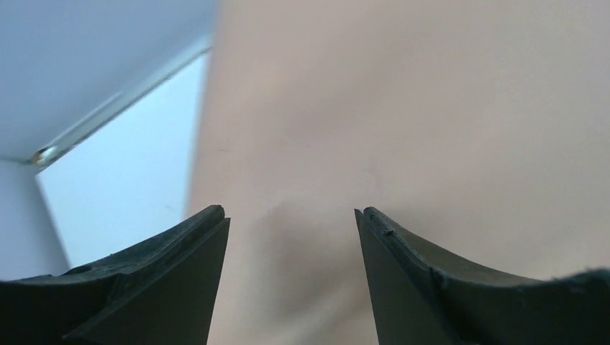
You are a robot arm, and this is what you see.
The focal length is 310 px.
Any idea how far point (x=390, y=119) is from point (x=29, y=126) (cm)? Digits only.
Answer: 58.7
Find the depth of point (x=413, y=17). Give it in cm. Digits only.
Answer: 20.4
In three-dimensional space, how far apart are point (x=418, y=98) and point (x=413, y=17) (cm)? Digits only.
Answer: 5.7
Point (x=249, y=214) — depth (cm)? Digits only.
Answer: 20.5
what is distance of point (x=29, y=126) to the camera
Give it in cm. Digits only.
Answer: 50.0
